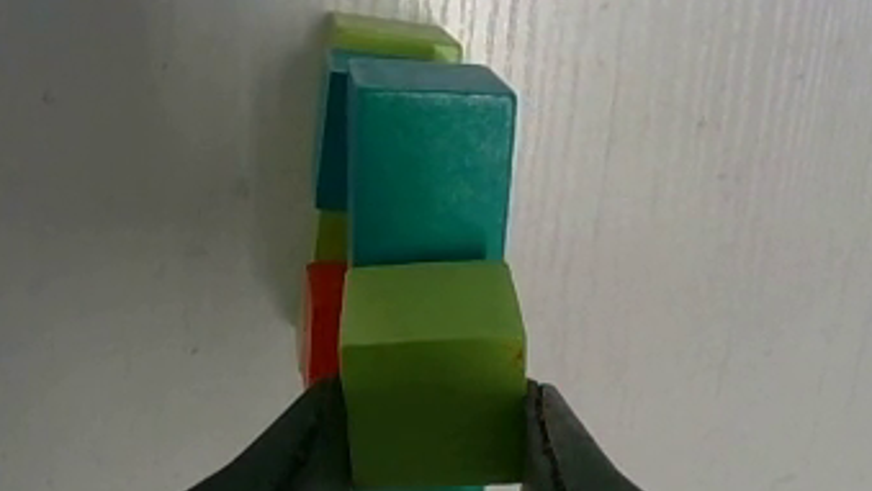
If the image is revealed gradually from the bottom up, which of the teal cube near [433, 124] or the lime-green bottom block near [433, 338] appears first?
=> the lime-green bottom block
If y counts upward from the bottom of the image, does min(y of the teal cube near [433, 124], y of the lime-green bottom block near [433, 338]) equal the y of the teal cube near [433, 124]?
=> no
